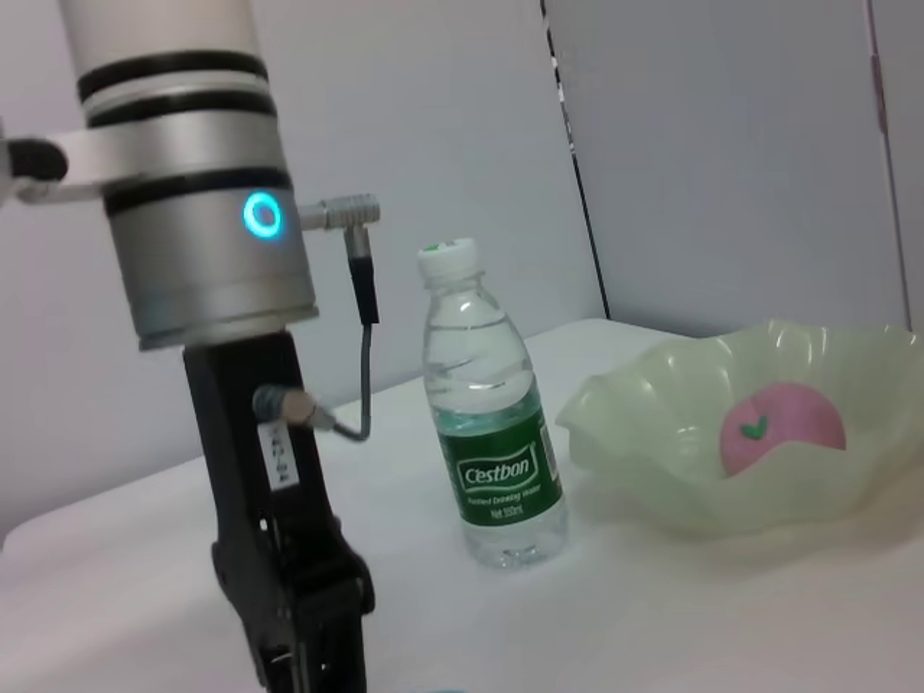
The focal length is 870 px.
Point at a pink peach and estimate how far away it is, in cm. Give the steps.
Pixel: (783, 428)
Opposite edges: (720, 437), (836, 410)
Apparent size = √((836 - 720)² + (437 - 410)²) = 119 px
Actual size ≈ 6.3 cm
Distance = focal length · actual size / apparent size = 870 · 6.3 / 119 = 46.1 cm
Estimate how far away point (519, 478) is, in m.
0.461
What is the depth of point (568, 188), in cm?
91.9
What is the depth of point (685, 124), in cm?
73.4
